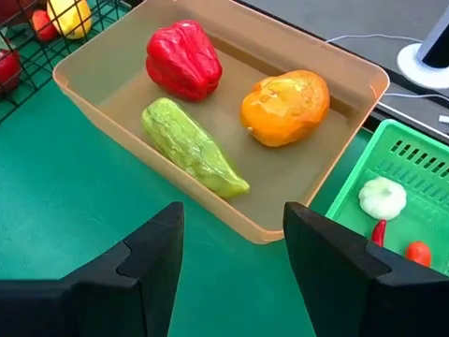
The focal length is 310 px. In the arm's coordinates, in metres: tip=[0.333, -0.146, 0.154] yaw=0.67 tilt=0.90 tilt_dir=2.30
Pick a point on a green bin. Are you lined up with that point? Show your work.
Green bin: pixel (439, 202)
Spot straight below the gripper: (239, 289)
Gap right in the picture ≈ 0.177 m
Gap up in the picture ≈ 0.069 m
Picture right, in the arm's axes = (cos(yaw), sin(yaw)) = (cos(0.67), sin(0.67)) = (0.784, 0.621)
Picture up, in the arm's axes = (-sin(yaw), cos(yaw)) = (-0.621, 0.784)
Move = gap right * picture right + gap up * picture up = 0.177 * (0.784, 0.621) + 0.069 * (-0.621, 0.784) = (0.096, 0.164) m
Goal = tip + move = (0.333, -0.146) + (0.096, 0.164) = (0.429, 0.018) m
Length of the move = sqrt(0.096^2 + 0.164^2) = 0.190 m
Lined up (within 0.02 m)? 0.190 >= 0.02, so no
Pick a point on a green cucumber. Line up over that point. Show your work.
Green cucumber: pixel (194, 148)
Spot straight below the gripper: (239, 289)
Gap right in the picture ≈ -0.034 m
Gap up in the picture ≈ 0.104 m
Picture right, in the arm's axes = (cos(yaw), sin(yaw)) = (cos(0.67), sin(0.67)) = (0.784, 0.621)
Picture up, in the arm's axes = (-sin(yaw), cos(yaw)) = (-0.621, 0.784)
Move = gap right * picture right + gap up * picture up = -0.034 * (0.784, 0.621) + 0.104 * (-0.621, 0.784) = (-0.091, 0.060) m
Goal = tip + move = (0.333, -0.146) + (-0.091, 0.060) = (0.242, -0.086) m
Length of the move = sqrt((-0.091)^2 + 0.060^2) = 0.109 m
Already lined up (within 0.02 m)? 0.109 >= 0.02, so no
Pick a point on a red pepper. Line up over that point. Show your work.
Red pepper: pixel (184, 61)
Spot straight below the gripper: (239, 289)
Gap right in the picture ≈ -0.046 m
Gap up in the picture ≈ 0.200 m
Picture right, in the arm's axes = (cos(yaw), sin(yaw)) = (cos(0.67), sin(0.67)) = (0.784, 0.621)
Picture up, in the arm's axes = (-sin(yaw), cos(yaw)) = (-0.621, 0.784)
Move = gap right * picture right + gap up * picture up = -0.046 * (0.784, 0.621) + 0.200 * (-0.621, 0.784) = (-0.160, 0.128) m
Goal = tip + move = (0.333, -0.146) + (-0.160, 0.128) = (0.173, -0.018) m
Length of the move = sqrt((-0.160)^2 + 0.128^2) = 0.205 m
Already lined up (within 0.02 m)? 0.205 >= 0.02, so no
